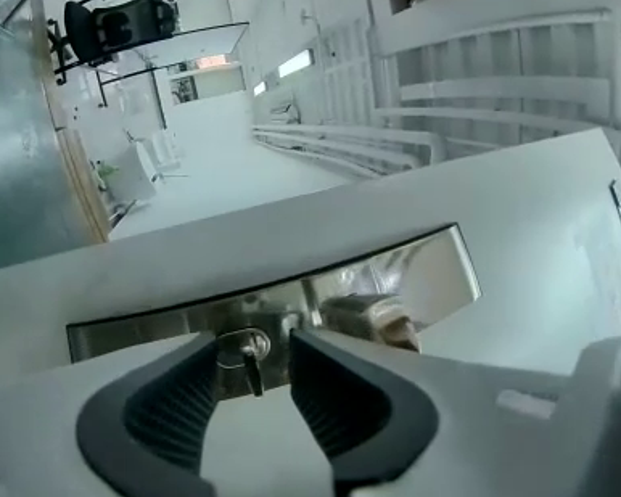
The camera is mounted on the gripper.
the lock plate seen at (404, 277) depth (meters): 0.18
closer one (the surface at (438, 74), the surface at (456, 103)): surface at (456, 103)
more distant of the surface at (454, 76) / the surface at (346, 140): surface at (346, 140)
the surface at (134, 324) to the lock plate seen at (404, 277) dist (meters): 0.19
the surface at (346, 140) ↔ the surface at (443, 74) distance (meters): 1.13
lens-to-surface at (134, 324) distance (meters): 0.13
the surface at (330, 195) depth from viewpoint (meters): 0.18
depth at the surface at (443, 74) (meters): 1.44
